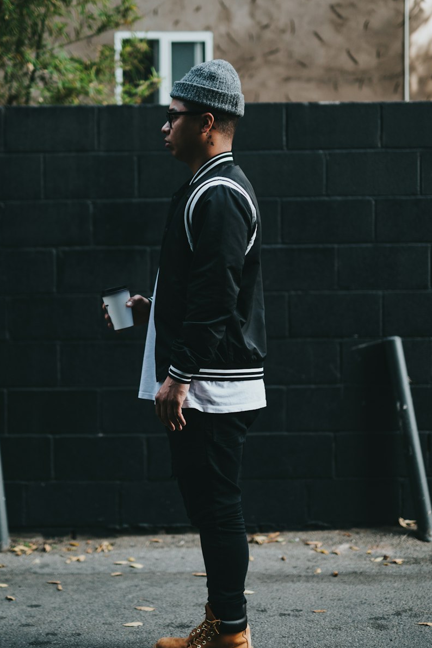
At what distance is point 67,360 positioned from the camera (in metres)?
4.55

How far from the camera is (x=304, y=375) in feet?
15.1

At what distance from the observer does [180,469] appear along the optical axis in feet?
9.56

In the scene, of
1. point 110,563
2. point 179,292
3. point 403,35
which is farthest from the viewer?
point 403,35

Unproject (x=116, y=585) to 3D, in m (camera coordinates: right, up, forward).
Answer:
(-0.47, -1.22, 3.94)

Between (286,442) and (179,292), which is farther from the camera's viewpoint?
(286,442)

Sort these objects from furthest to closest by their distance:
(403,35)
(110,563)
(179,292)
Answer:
1. (403,35)
2. (110,563)
3. (179,292)

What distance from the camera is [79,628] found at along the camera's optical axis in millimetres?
3435

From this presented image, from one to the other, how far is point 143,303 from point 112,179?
1477mm

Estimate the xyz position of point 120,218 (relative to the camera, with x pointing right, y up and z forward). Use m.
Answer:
(-0.52, 0.57, 4.52)

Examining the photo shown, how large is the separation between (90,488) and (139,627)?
4.10 ft

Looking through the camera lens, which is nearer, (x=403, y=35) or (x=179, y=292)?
(x=179, y=292)

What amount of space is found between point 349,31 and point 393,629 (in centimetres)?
540

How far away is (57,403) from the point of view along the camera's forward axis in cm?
456

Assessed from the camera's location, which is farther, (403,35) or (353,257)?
(403,35)

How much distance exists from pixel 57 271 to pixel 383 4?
4.38 meters

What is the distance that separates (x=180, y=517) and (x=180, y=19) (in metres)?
4.56

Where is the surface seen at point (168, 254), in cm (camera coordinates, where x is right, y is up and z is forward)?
(-16, 24, 291)

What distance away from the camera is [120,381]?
4562 mm

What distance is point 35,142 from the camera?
14.7 ft

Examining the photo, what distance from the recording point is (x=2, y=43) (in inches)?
202

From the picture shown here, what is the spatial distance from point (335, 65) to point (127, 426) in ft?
13.7

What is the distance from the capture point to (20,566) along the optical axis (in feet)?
13.8
